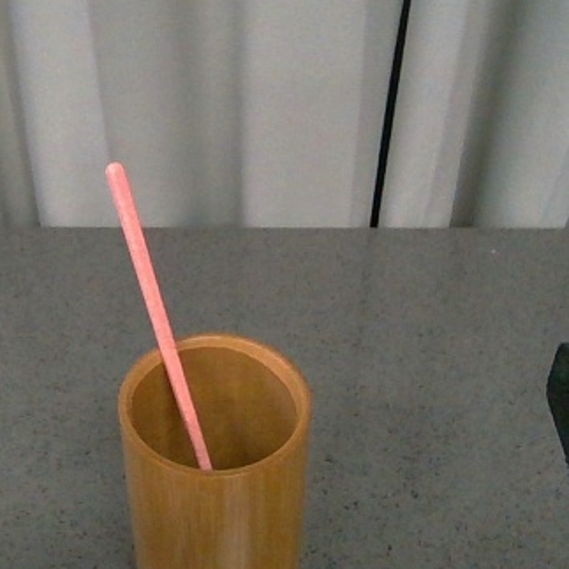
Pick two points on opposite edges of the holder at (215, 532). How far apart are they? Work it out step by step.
Actual span ≈ 7.3 cm
Edges: (127, 476), (303, 476)
Span in the image = 303 - 127 = 176 px
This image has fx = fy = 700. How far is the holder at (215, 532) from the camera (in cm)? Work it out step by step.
Depth = focal length * actual span / span in the image = 700 * 7.3 / 176 = 29.0 cm
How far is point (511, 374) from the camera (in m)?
0.488
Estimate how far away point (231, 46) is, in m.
0.607
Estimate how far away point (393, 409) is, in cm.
46.2
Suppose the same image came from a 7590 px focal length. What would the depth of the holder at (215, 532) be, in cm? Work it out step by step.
Depth = focal length * actual span / span in the image = 7590 * 7.3 / 176 = 314.8 cm
